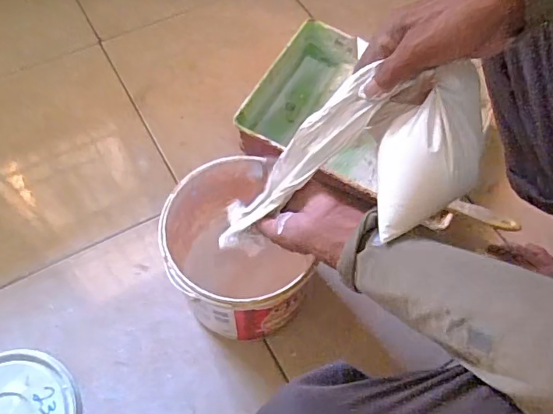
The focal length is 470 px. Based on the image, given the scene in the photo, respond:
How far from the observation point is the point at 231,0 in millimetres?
962

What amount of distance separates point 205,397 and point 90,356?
16.4 cm

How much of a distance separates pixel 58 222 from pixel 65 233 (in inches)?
0.82

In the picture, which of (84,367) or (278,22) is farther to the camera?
(278,22)

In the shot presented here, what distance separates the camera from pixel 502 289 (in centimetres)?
34.1

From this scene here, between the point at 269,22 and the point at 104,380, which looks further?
the point at 269,22

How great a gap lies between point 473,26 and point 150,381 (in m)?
0.542

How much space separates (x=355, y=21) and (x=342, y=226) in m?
0.696

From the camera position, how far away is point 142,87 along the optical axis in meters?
0.855

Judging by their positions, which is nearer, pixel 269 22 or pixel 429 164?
pixel 429 164

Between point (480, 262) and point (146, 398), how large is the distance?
447 millimetres

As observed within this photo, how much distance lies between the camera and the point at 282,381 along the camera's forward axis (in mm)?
614

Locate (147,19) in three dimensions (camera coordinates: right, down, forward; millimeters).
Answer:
(-262, -383, 956)

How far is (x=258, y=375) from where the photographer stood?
2.020ft

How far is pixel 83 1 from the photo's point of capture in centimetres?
96.9

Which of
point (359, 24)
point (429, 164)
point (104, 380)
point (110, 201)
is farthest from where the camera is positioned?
point (359, 24)

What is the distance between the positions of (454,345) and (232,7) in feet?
2.689

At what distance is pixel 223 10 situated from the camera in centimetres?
94.6

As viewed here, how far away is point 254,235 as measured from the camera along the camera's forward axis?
549 millimetres

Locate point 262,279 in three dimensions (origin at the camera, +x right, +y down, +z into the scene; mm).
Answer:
(-22, 109, 702)

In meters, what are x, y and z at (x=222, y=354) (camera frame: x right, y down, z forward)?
(-0.072, 0.197, 0.628)

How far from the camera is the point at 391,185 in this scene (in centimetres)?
38.7

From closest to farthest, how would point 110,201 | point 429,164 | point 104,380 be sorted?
point 429,164 < point 104,380 < point 110,201
